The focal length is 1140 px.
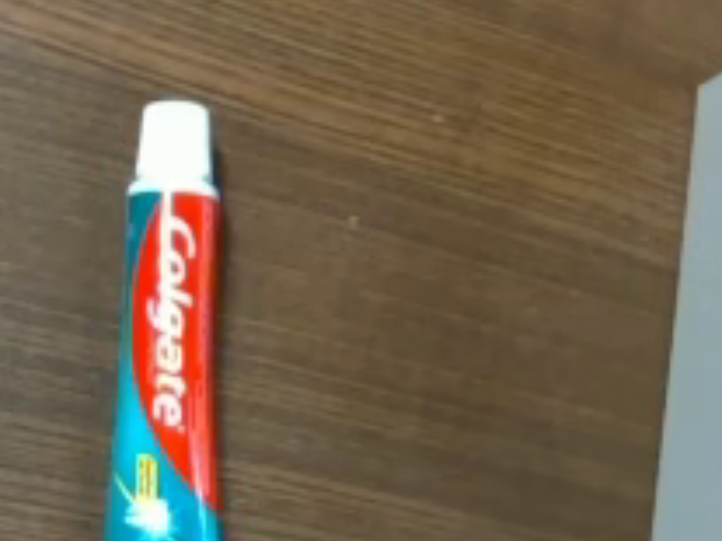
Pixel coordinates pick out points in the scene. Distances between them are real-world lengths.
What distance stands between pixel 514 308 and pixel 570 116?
0.187 feet

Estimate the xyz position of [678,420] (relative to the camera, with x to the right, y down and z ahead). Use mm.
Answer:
(83, 40, 303)

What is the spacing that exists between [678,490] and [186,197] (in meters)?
0.146

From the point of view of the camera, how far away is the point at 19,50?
275 millimetres

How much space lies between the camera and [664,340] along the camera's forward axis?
315 mm

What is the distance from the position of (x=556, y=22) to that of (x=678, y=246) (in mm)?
70

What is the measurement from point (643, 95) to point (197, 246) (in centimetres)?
14.2

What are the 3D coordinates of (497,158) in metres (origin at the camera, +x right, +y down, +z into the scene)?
(0.035, -0.029, 0.311)

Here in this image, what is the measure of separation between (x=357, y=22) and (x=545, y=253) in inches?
3.09

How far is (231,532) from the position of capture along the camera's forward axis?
267 mm

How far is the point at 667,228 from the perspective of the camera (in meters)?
0.323

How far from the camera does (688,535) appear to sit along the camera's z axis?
0.284 metres

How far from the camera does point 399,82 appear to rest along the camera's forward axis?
30.6cm

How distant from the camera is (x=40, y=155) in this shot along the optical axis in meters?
0.271

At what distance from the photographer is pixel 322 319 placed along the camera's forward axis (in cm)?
28.5

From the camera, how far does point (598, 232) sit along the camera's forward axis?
316mm

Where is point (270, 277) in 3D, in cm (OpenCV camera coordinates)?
(-2.3, 0.2, 28.3)
